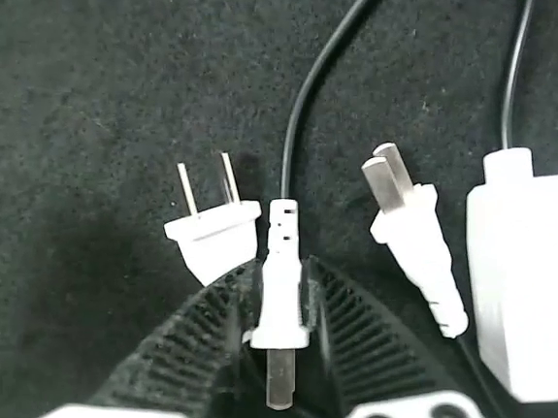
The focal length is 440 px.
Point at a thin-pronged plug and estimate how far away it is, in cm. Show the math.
Pixel: (209, 232)
Edges: (172, 239), (238, 196)
Span in the image = √((238 - 172)² + (239 - 196)²) = 79 px
True span ≈ 2.1 cm
Distance = focal length × true span / span in the image = 440 × 2.1 / 79 = 11.7 cm
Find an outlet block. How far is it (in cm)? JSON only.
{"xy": [534, 282], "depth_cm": 9.9}
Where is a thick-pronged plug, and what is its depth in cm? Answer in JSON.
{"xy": [419, 244], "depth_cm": 11.2}
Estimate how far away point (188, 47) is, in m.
0.128
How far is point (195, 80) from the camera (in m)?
0.129
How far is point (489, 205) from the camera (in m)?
0.106
